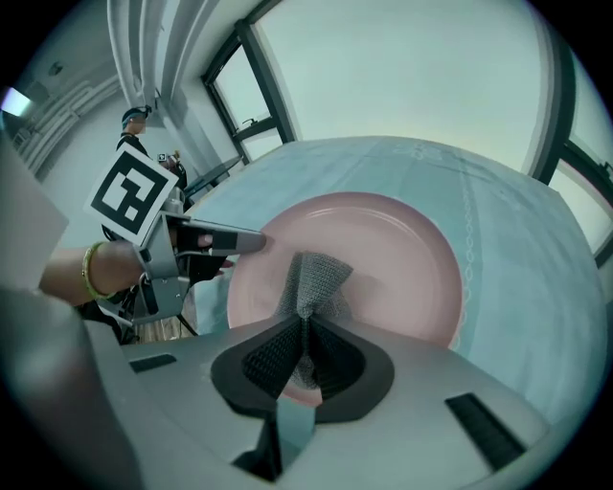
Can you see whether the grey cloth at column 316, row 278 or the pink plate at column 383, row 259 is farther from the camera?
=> The pink plate.
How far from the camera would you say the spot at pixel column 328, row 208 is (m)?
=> 0.228 metres.
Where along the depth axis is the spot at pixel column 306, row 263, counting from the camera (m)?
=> 0.116 metres.
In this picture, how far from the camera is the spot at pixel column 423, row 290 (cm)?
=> 12.3 centimetres.
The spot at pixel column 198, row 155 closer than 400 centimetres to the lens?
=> Yep.
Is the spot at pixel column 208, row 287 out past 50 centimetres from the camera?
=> Nope.
